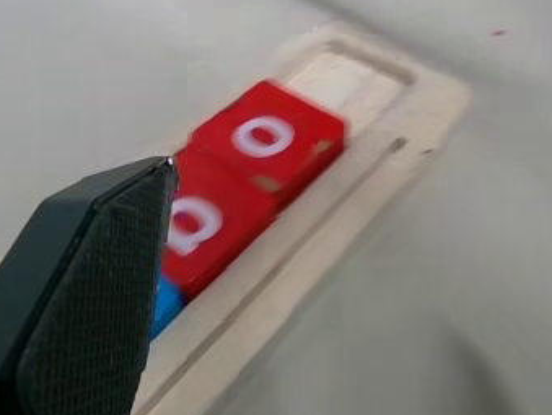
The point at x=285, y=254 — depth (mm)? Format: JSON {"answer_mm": 155}
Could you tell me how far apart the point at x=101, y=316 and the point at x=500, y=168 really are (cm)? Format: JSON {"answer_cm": 12.7}
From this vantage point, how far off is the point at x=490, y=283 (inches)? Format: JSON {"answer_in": 5.8}
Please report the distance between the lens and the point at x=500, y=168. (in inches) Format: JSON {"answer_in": 6.7}
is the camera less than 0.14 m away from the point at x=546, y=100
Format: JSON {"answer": false}
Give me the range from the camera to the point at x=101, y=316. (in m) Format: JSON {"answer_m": 0.076}
